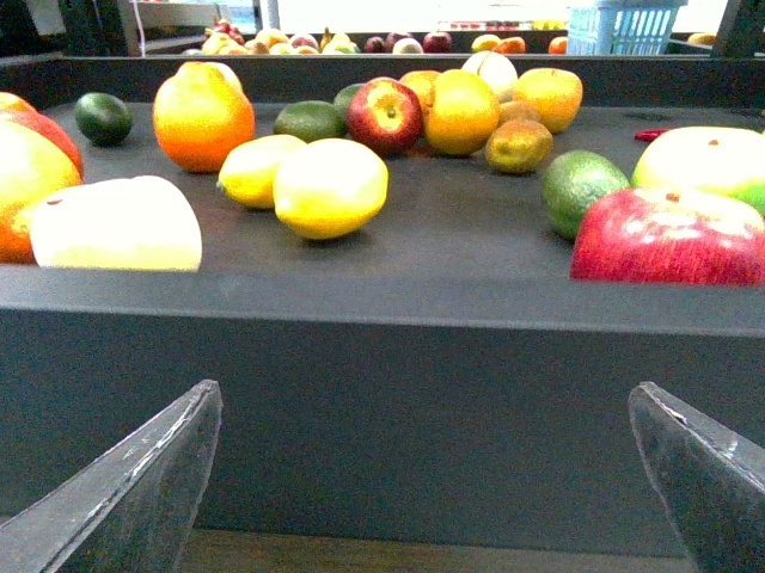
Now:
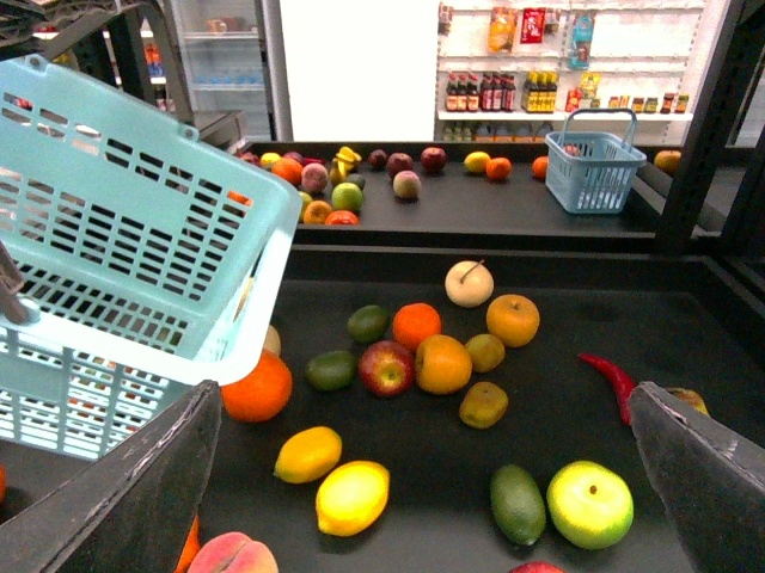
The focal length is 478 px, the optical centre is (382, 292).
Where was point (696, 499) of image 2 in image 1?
on the gripper
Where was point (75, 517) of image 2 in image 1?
on the gripper
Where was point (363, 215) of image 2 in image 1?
hidden
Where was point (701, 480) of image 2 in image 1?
on the gripper
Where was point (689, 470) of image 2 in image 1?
on the gripper
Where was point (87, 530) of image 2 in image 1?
on the gripper
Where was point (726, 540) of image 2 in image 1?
on the gripper
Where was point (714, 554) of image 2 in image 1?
on the gripper
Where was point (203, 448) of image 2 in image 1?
on the gripper
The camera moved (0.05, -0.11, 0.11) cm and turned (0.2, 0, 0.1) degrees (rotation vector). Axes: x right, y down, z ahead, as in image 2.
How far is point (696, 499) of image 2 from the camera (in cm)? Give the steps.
Match in image 1: it moves with the camera, so can't triangulate
Depth by eye: about 8.2 cm
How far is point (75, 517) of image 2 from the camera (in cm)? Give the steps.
Match in image 1: it moves with the camera, so can't triangulate
Depth by eye: about 6.3 cm
